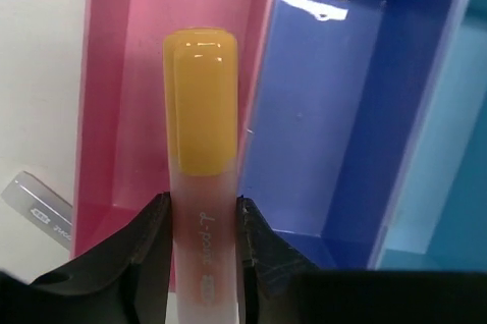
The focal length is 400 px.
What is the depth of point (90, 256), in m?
0.088
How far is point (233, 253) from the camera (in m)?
0.143
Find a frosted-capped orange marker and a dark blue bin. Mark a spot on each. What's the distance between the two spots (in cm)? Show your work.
Frosted-capped orange marker: pixel (201, 59), depth ≈ 11.5 cm
Dark blue bin: pixel (364, 13), depth ≈ 22.3 cm
Offset across the image ≈ 10.2 cm
Depth offset = 22.3 − 11.5 = 10.8 cm
Total distance = √(offset across the image² + depth offset²) = √(10.2² + 10.8²) = 14.9 cm
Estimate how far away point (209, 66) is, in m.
0.116
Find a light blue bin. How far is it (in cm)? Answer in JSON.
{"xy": [473, 195], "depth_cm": 23.6}
